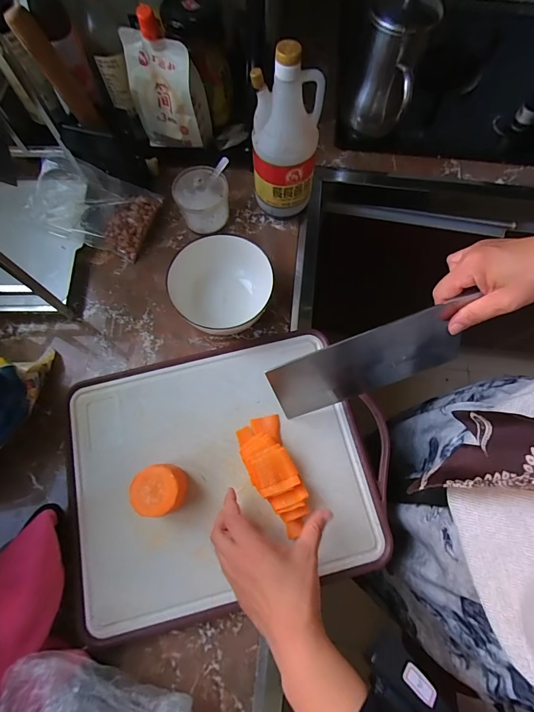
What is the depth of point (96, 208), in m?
0.494
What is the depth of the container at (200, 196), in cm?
52.5
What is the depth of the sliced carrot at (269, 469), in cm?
40.7
